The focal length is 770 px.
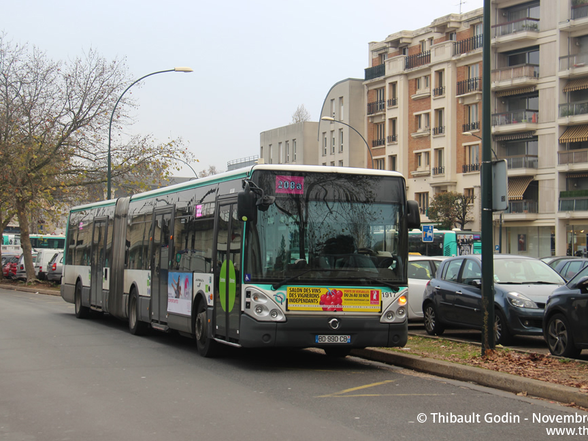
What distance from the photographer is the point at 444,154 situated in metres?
63.2

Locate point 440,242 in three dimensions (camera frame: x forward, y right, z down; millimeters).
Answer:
(45051, 8597, 1297)

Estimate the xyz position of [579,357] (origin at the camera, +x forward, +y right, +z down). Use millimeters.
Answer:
(11068, 4114, 1976)

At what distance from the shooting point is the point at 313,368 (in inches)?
441

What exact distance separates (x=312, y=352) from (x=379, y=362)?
173 centimetres

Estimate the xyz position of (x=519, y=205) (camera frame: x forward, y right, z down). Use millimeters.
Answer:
(56130, 16487, -1069)

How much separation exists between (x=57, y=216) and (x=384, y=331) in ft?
108

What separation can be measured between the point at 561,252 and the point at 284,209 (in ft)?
150

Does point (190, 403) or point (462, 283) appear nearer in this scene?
point (190, 403)

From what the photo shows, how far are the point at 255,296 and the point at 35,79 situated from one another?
31621 millimetres

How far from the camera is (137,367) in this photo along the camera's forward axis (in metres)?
11.3

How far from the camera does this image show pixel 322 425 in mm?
7123

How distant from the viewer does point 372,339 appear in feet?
35.3

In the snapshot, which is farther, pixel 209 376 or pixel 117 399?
pixel 209 376

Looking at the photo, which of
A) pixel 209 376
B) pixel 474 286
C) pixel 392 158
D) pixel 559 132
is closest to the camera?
pixel 209 376

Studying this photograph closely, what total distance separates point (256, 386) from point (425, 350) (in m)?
3.66

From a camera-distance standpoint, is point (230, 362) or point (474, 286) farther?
point (474, 286)

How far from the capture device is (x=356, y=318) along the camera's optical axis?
10662 millimetres

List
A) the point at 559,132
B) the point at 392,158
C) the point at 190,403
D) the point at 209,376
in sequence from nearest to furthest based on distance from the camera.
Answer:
the point at 190,403
the point at 209,376
the point at 559,132
the point at 392,158

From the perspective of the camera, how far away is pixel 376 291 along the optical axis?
1077cm

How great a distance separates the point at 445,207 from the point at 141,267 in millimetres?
44350

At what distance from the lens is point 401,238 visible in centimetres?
1099

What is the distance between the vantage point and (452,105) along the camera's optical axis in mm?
62291
